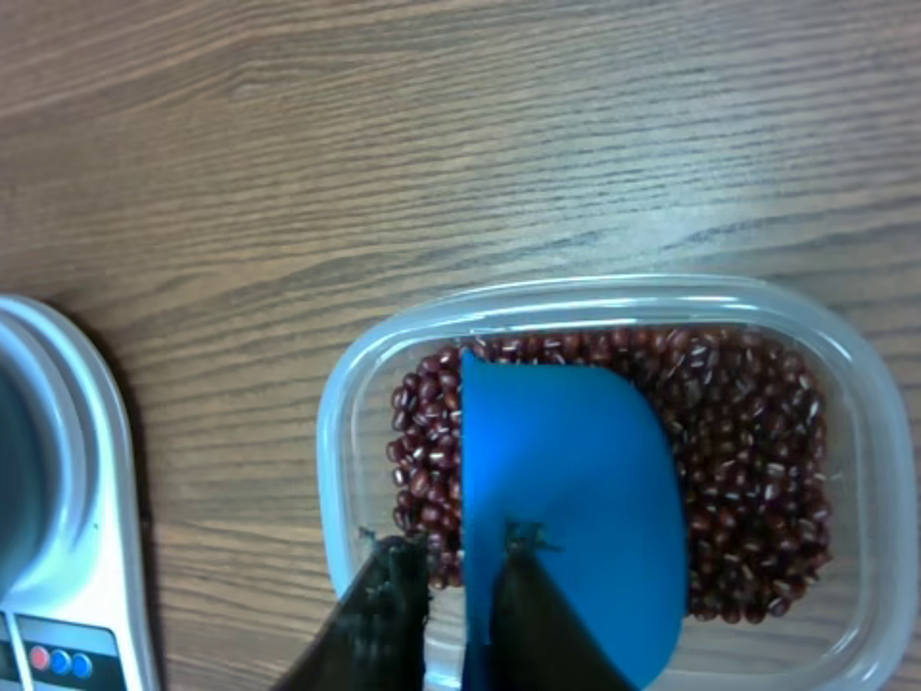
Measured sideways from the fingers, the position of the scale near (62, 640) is 0.205 metres to the left.
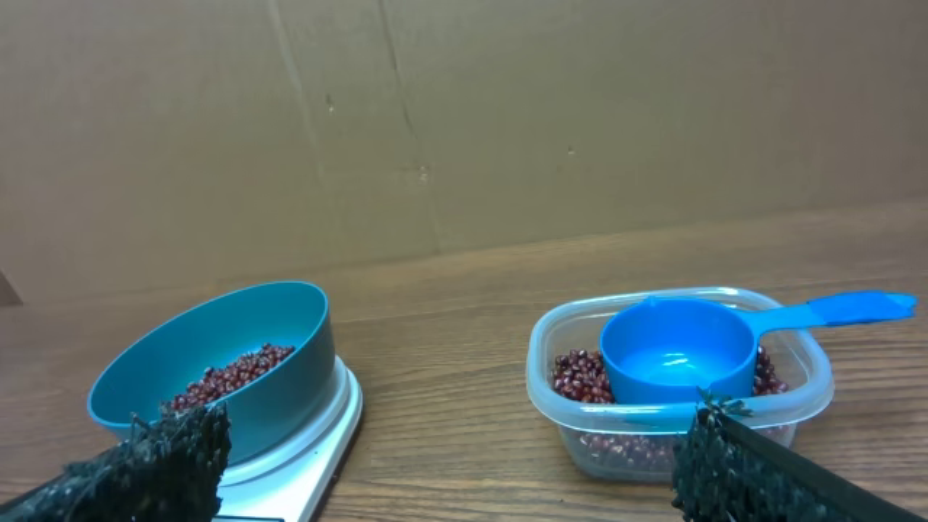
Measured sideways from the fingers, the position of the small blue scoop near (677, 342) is 0.148 metres to the right.
